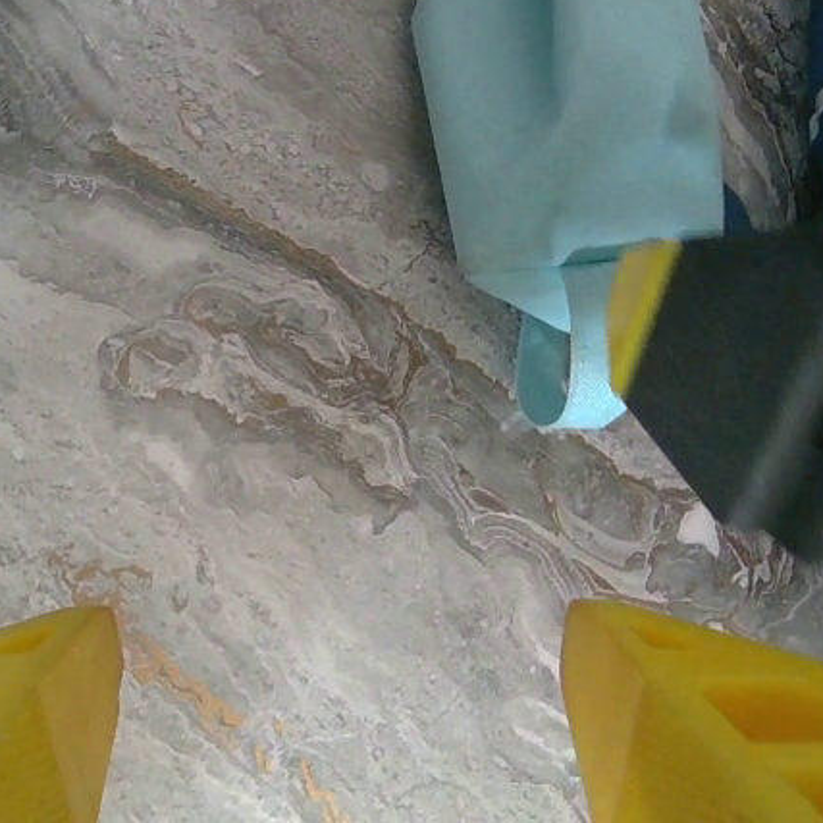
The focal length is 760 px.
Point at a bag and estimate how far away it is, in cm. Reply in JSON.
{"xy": [556, 24], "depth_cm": 22.5}
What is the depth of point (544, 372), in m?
0.24
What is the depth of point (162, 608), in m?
0.21
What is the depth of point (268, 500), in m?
0.23
